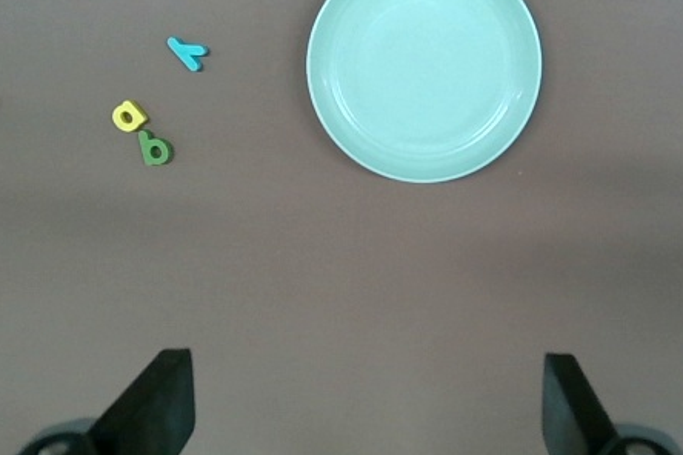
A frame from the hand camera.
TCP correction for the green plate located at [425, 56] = right: 2.5 cm; up: 10.0 cm
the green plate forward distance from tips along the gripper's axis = 37.1 cm
